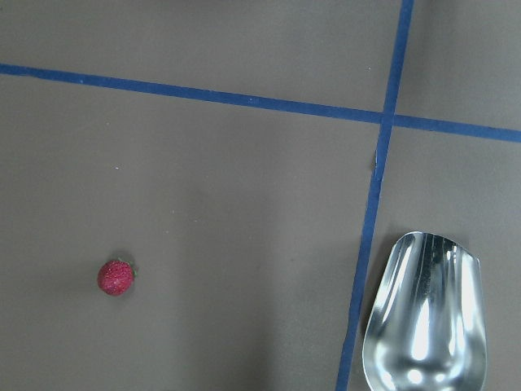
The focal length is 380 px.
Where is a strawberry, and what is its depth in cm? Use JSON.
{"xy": [116, 274], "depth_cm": 34.1}
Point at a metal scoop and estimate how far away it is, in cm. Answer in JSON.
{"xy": [426, 338], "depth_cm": 31.7}
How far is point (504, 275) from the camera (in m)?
0.33
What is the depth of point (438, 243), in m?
0.32
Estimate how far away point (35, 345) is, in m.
0.38
